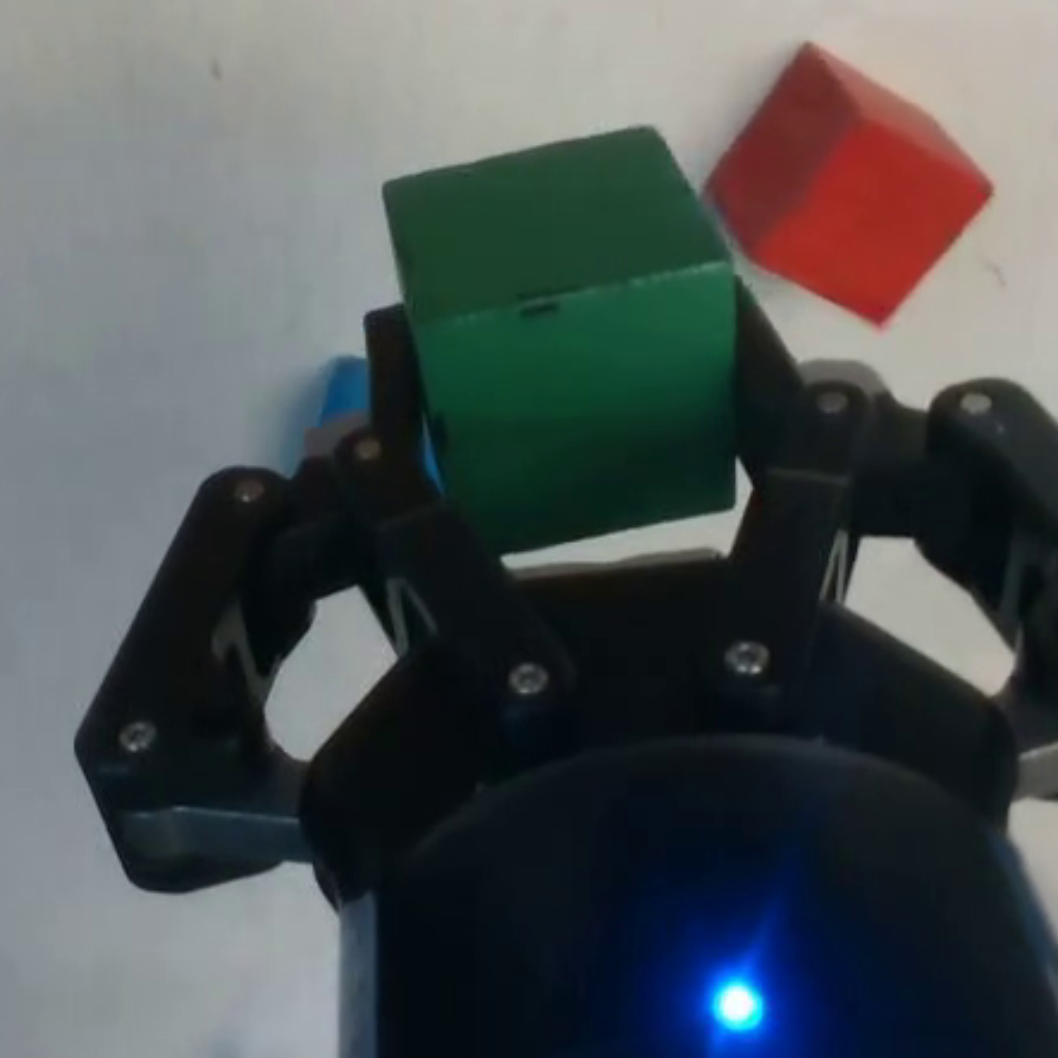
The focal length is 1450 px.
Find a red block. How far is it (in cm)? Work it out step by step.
Pixel: (846, 185)
Edges: (748, 122), (939, 257)
Span in pixels = √((939 - 748)² + (257 - 122)²) = 234 px
Physical span ≈ 6.8 cm
Distance = focal length × physical span / span in pixels = 1450 × 6.8 / 234 = 42.1 cm
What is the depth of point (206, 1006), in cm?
69.8
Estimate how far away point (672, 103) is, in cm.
42.8
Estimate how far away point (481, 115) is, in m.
0.426
